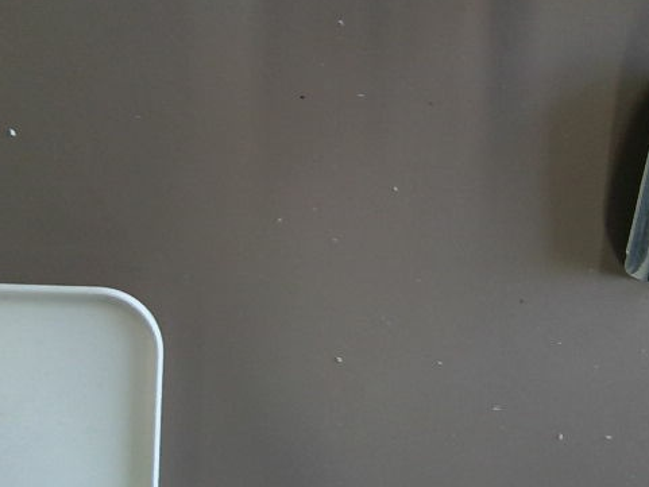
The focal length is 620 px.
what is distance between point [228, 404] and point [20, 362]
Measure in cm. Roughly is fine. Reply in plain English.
roughly 11cm
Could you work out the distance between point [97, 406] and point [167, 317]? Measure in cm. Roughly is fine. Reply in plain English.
The distance is about 6cm.
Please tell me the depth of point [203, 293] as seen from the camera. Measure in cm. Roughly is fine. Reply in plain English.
Close to 34cm.
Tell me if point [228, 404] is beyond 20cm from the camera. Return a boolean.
True
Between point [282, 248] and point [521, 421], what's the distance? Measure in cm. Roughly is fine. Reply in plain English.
About 17cm, straight-line.
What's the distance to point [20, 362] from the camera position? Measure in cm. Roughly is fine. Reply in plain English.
Around 33cm.
